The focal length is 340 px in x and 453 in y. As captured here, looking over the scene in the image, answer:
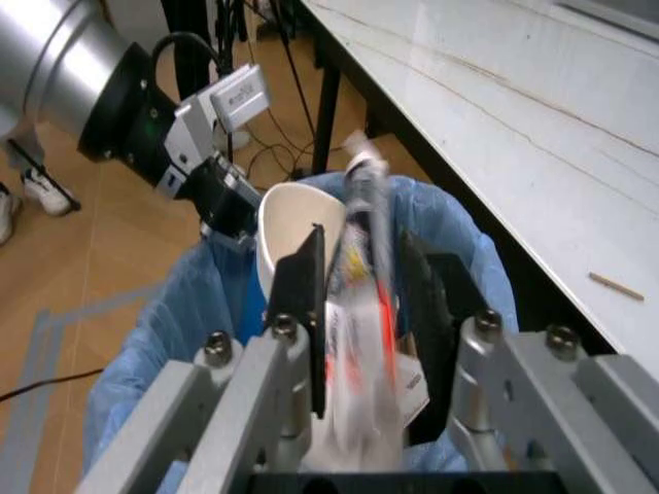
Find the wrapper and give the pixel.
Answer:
[359, 268]

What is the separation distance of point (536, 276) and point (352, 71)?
411 mm

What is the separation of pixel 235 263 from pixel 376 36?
1.577 ft

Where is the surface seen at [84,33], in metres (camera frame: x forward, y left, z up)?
(0.207, 0.153, 0.100)

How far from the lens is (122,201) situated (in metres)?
1.585

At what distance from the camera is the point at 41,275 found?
130.6cm

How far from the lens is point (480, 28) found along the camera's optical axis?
642 mm

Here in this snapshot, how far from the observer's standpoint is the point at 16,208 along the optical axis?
1.491m

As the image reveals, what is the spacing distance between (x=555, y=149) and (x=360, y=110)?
1914 millimetres

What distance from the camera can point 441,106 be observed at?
17.59 inches

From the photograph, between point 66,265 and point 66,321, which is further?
point 66,265

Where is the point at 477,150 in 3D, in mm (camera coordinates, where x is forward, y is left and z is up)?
(380, -172, 82)

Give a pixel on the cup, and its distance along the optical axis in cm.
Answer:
[293, 220], 23.2 cm

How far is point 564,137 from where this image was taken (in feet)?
1.302

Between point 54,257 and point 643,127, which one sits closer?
point 643,127

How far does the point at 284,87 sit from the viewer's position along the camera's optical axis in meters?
2.349

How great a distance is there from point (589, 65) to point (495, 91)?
0.198 m

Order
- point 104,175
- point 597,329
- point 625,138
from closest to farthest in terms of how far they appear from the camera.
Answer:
point 597,329, point 625,138, point 104,175

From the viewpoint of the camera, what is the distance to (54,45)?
0.649ft
